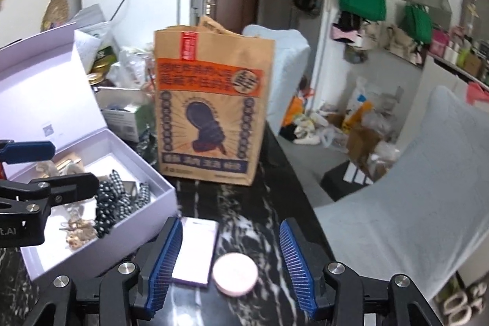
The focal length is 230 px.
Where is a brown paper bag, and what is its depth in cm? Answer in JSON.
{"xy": [212, 106], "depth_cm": 31.2}
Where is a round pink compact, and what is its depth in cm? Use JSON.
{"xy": [235, 274], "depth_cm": 24.2}
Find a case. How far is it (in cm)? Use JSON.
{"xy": [195, 252], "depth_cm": 26.6}
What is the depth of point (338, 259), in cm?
55.9
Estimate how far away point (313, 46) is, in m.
1.823
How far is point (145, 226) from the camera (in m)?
0.276
